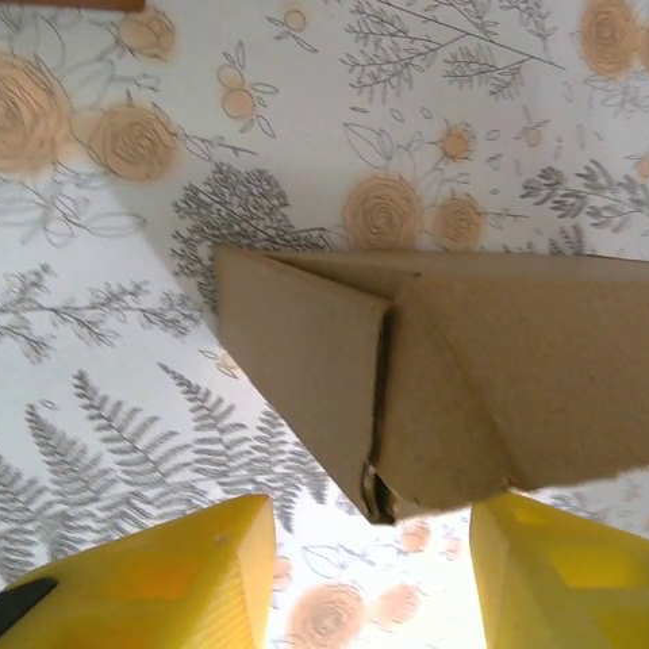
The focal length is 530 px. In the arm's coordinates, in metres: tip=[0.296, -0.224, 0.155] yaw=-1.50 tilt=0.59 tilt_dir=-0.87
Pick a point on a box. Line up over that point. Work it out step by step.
Box: pixel (468, 365)
Going straight down, the gripper lands at: (353, 500)
Gap right in the image ≈ 0.008 m
Gap up in the image ≈ 0.030 m
Image right, in the arm's axes = (cos(yaw), sin(yaw)) = (cos(-1.50), sin(-1.50)) = (0.071, -0.997)
Image up, in the arm's axes = (-sin(yaw), cos(yaw)) = (0.997, 0.071)
Move = gap right × image right + gap up × image up = 0.008 × (0.071, -0.997) + 0.030 × (0.997, 0.071) = (0.030, -0.006) m
Goal = tip + move = (0.296, -0.224) + (0.030, -0.006) = (0.326, -0.230) m
Length of the move = √(0.030² + (-0.006)²) = 0.031 m
Lined up already (within 0.02 m)? 0.031 ≥ 0.02, so no
